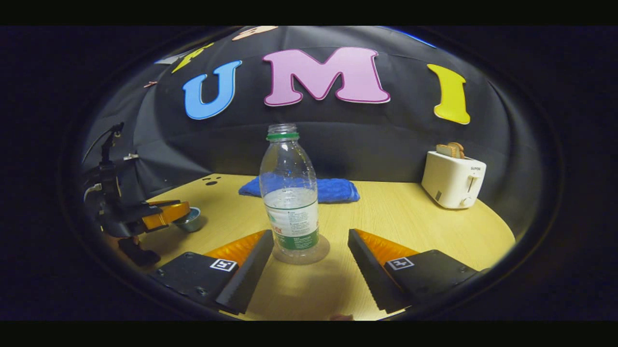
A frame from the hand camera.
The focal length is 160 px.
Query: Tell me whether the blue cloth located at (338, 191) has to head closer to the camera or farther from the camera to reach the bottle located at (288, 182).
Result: Closer
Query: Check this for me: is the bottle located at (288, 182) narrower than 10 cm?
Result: Yes
